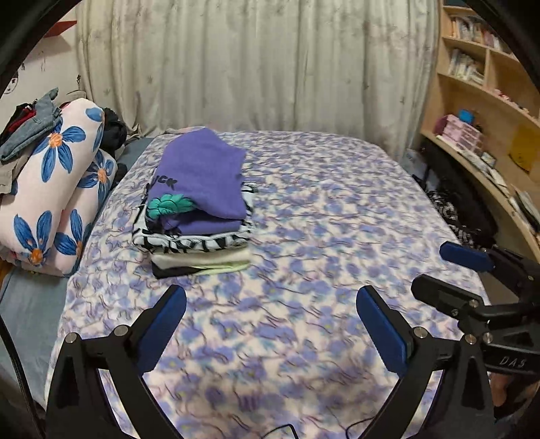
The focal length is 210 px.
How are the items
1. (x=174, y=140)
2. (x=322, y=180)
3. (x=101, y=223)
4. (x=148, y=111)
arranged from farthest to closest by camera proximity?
(x=148, y=111)
(x=322, y=180)
(x=101, y=223)
(x=174, y=140)

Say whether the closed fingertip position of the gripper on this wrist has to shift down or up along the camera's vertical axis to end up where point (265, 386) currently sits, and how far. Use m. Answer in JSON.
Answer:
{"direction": "down", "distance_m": 0.288}

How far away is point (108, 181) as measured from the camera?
708 mm

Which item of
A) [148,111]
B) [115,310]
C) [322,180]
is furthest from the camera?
[148,111]

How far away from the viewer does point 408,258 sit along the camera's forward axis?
0.58 metres

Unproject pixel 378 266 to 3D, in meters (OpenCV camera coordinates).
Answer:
(0.335, 0.114, 0.564)

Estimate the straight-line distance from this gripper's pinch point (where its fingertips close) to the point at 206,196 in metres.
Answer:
0.36

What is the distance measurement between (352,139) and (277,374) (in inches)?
52.04

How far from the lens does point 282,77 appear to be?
990mm

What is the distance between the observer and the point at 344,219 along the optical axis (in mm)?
696

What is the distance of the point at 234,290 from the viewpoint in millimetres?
500

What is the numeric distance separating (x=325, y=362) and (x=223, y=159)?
1.867 feet

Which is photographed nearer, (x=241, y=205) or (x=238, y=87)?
(x=241, y=205)

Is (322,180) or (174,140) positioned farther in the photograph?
(322,180)

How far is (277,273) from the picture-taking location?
0.55m

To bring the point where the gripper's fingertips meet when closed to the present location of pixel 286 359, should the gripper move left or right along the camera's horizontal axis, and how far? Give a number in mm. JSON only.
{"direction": "right", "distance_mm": 39}

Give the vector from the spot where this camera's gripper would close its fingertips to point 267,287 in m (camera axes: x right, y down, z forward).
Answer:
(-0.004, 0.113, 0.382)

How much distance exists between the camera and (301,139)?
1.14 metres

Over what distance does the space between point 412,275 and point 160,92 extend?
155.0 centimetres

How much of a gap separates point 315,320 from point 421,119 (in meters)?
1.47

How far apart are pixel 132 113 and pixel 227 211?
1.12 m

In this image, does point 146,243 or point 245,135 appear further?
point 245,135

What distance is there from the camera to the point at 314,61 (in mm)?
901

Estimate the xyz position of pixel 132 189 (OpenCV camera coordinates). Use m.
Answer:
(-0.590, -0.171, 0.753)

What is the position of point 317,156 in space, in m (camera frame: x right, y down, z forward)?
(0.247, -0.372, 1.001)

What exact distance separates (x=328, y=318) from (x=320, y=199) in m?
0.45

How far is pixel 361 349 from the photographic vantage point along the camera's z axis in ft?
1.30
